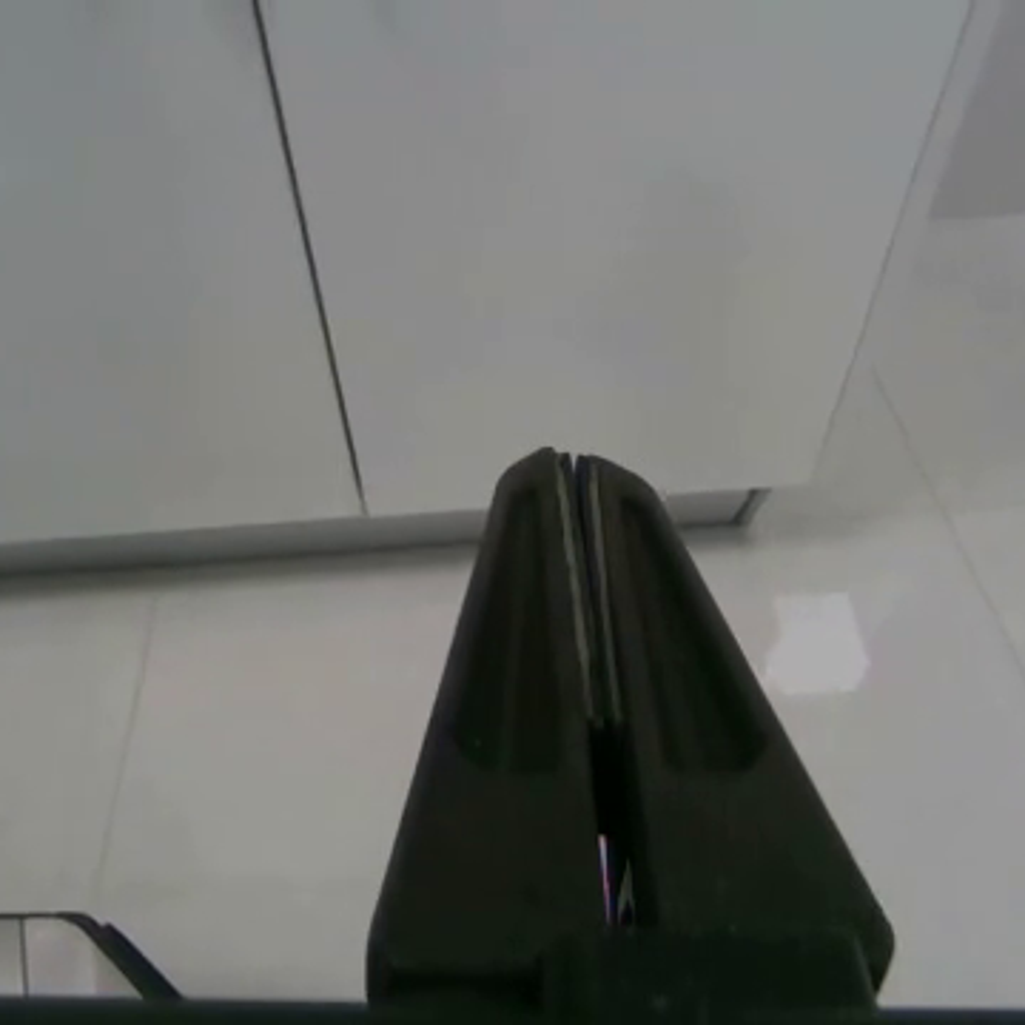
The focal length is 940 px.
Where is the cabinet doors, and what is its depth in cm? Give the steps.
Position in the image: (593, 229)
Endpoints: (317, 256), (884, 256)
Size in the image = 884 − 317 = 567 px
Real size ≈ 40.1 cm
Distance = focal length × real size ÷ size in the image = 940 × 40.1 ÷ 567 = 66.5 cm
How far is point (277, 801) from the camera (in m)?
0.753
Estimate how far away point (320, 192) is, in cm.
59.3
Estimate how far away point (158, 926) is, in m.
0.693
